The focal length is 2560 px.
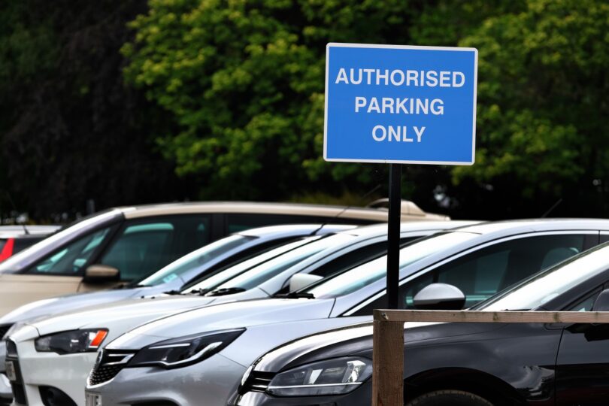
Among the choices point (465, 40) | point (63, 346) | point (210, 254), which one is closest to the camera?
point (63, 346)

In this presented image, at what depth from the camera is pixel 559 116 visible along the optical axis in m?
69.4

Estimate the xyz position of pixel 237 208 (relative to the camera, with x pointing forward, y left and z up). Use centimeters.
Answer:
(2489, 65, -5)

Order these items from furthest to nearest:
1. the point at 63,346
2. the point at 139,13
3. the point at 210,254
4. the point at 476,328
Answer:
the point at 139,13
the point at 210,254
the point at 63,346
the point at 476,328

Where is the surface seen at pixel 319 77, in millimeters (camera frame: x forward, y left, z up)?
(72875, -438, 3582)

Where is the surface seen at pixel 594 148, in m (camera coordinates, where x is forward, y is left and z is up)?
(71.00, -8.03, 1.51)

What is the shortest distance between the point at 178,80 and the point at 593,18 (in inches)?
530

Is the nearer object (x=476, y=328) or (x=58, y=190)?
(x=476, y=328)

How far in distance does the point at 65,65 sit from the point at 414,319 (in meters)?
70.3

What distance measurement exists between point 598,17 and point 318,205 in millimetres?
41847

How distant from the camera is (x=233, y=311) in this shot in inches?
535

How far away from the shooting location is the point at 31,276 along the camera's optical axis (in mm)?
23812

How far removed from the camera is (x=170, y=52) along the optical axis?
74.8 m

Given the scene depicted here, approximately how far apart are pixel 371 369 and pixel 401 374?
92 centimetres

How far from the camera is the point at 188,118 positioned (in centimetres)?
7481

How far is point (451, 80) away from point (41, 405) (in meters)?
5.43

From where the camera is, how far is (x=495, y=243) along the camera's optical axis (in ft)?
44.7

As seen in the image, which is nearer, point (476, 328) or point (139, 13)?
point (476, 328)

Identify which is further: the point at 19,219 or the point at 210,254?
the point at 19,219

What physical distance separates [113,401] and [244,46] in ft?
204

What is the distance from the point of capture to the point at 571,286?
1041cm

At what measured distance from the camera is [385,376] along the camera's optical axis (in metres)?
9.00

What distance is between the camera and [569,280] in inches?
418
